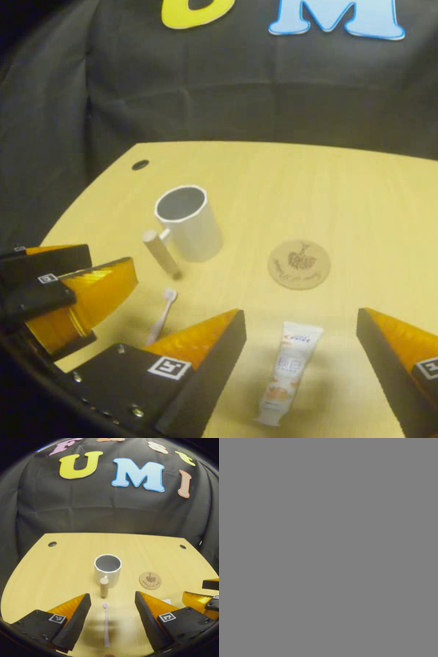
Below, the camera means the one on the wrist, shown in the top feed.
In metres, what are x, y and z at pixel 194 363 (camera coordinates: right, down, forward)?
(-0.019, 0.073, 0.088)

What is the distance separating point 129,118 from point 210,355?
972 millimetres

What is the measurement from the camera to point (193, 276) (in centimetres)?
34.4

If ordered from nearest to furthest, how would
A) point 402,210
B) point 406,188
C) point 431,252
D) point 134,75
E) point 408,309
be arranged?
point 408,309
point 431,252
point 402,210
point 406,188
point 134,75

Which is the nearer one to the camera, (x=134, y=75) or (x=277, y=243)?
(x=277, y=243)

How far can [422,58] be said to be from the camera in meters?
0.28

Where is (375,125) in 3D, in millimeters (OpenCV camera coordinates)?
(405, -302, 486)

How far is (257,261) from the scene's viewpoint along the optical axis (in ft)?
1.11

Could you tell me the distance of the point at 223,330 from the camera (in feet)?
0.40

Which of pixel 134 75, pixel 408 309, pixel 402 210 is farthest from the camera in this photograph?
pixel 134 75

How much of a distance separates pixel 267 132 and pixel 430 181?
1.633 ft

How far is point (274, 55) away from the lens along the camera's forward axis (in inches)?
19.31

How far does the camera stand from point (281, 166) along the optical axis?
53.2cm

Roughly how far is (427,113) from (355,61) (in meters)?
0.26

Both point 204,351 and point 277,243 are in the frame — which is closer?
point 204,351

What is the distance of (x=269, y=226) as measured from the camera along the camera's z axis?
1.269ft

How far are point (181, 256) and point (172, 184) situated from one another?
0.25 m

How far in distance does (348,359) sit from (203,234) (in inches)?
10.22

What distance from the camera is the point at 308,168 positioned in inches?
20.01

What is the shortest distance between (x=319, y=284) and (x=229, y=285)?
124mm

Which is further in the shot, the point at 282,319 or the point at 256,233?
the point at 256,233

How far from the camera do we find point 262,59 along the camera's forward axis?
20.29 inches

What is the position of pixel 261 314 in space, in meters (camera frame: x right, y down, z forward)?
(0.045, 0.138, 0.275)
